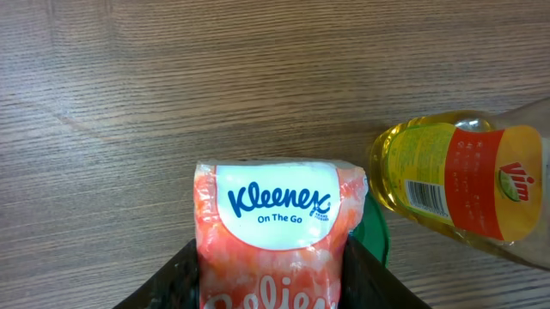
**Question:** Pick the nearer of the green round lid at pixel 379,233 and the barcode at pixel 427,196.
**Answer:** barcode

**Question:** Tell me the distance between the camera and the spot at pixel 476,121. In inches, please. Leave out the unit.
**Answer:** 4.6

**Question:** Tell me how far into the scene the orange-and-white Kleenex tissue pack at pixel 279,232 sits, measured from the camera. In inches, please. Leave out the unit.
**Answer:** 3.1

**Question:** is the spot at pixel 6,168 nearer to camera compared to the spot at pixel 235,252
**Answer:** No.

